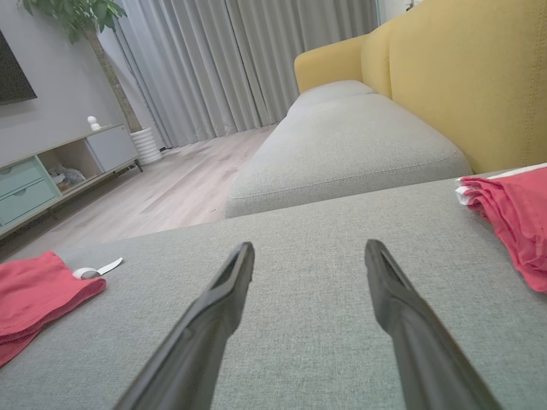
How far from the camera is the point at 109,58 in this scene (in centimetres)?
318.6

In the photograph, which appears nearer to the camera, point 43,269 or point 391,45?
point 43,269

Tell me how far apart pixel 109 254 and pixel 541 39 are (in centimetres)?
72.8

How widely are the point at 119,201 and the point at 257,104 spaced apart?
2.048 meters

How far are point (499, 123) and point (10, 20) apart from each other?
11.089 ft

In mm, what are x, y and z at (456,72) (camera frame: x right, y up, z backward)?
(423, 311, -625)

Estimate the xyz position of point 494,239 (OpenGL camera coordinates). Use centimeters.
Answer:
(19.2, -2.9, -22.2)

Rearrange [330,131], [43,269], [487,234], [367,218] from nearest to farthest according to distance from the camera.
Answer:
[487,234] → [367,218] → [43,269] → [330,131]

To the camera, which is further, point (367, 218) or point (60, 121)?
point (60, 121)

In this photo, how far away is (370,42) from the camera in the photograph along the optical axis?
5.948 ft

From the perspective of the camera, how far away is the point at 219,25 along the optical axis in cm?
331.0

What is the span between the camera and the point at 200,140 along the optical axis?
3898mm

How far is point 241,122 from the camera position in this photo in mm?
3712

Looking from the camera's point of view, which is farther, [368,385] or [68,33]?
[68,33]

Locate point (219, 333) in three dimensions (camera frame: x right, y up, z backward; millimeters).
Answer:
(-14, -34, -73)

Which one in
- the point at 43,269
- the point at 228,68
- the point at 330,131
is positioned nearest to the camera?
the point at 43,269

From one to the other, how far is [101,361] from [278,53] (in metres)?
3.601

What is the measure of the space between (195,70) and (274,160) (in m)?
3.319

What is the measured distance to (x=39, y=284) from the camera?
36.9cm

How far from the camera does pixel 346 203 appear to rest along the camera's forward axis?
1.251 ft

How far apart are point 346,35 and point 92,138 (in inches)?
106.70

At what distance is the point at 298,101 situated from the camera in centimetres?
203.9

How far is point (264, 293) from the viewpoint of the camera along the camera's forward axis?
0.805 feet
